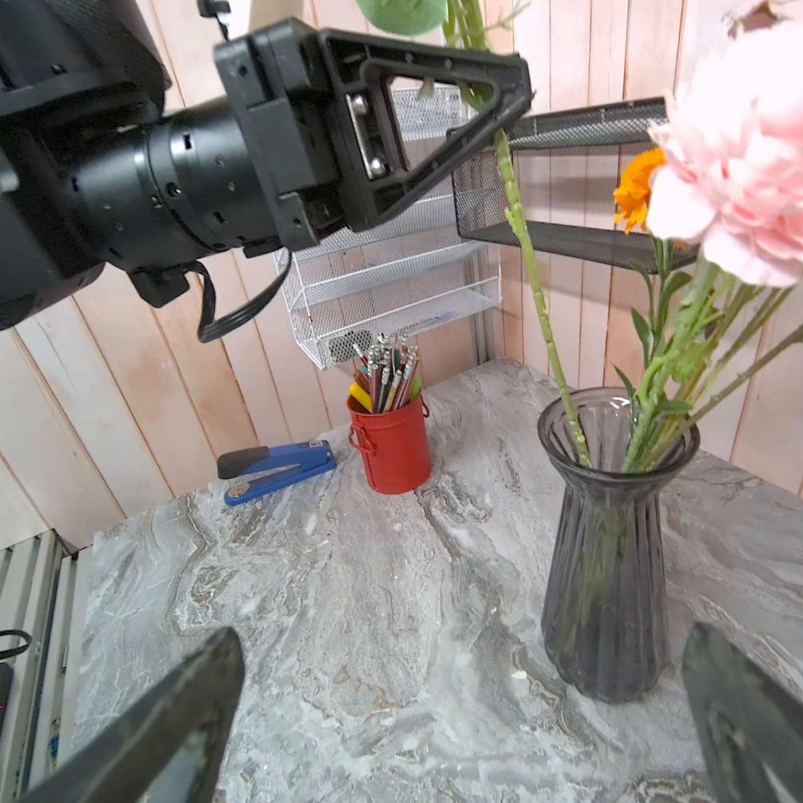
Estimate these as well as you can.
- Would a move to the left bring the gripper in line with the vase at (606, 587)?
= Nope.
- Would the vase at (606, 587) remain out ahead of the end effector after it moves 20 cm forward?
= Nope.
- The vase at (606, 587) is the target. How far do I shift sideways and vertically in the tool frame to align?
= Right: 9.0 cm, down: 14.8 cm.
